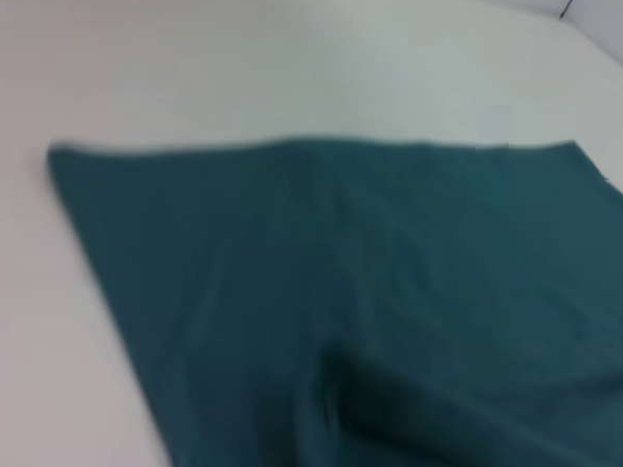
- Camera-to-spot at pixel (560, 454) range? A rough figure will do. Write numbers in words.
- thirty-four centimetres
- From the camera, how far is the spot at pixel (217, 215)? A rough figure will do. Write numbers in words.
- thirty-nine centimetres
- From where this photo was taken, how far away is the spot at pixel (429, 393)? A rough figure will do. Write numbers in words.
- thirty-three centimetres
